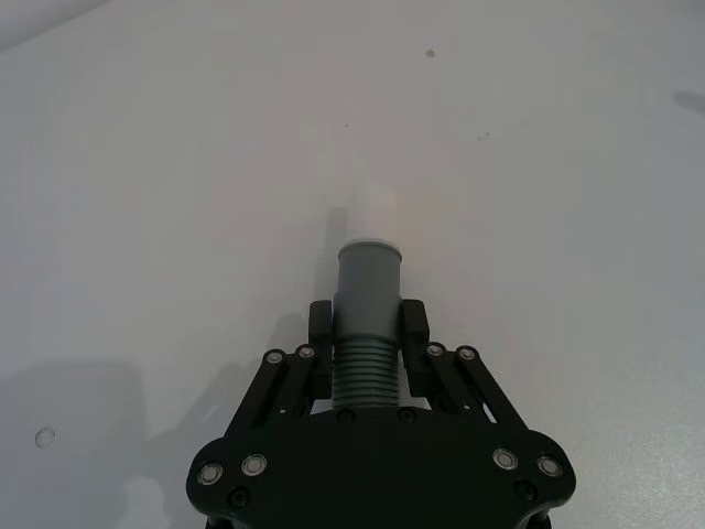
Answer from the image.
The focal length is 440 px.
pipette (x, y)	no pipette in view
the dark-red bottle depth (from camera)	not in frame
smooth grey cuff position in the image	(368,276)
